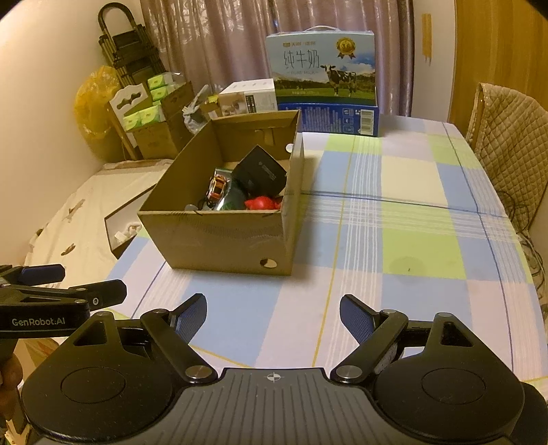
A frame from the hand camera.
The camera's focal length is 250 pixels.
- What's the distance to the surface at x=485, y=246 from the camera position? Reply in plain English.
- The camera sees the surface at x=485, y=246 at a depth of 34.7 cm.
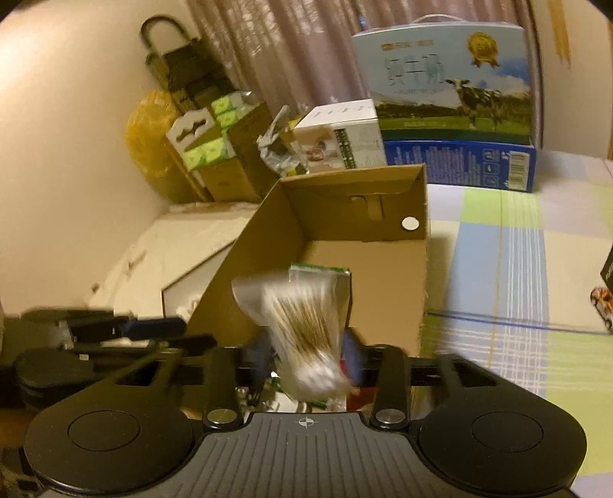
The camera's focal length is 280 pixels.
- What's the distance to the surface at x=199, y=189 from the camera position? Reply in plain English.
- The camera sees the surface at x=199, y=189 at a depth of 137.5 cm.
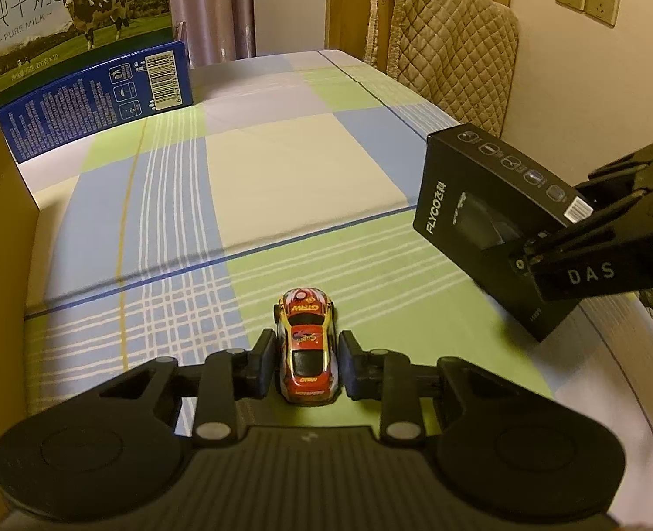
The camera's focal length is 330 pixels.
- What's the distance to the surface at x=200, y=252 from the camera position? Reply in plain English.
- The camera sees the surface at x=200, y=252 at a depth of 20.6 cm.
